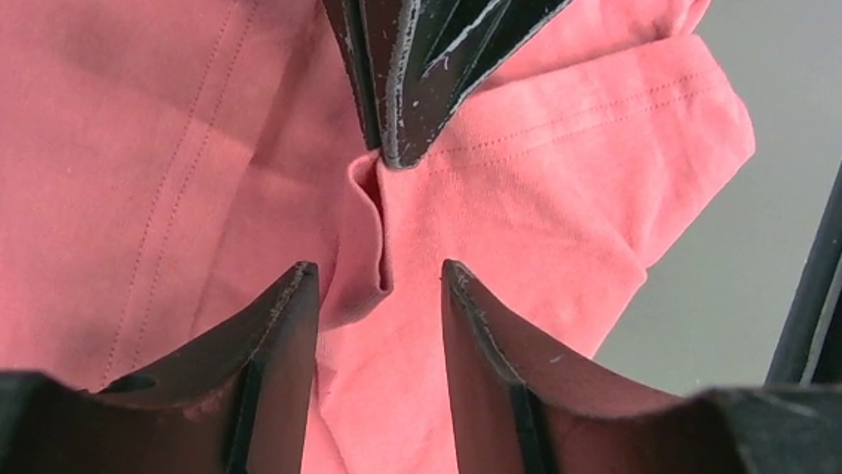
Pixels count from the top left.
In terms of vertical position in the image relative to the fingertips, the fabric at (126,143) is further up.
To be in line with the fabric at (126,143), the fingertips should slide 7.2 cm left.
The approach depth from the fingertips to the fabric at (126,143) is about 3.8 cm.
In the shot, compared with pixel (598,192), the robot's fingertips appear lower.
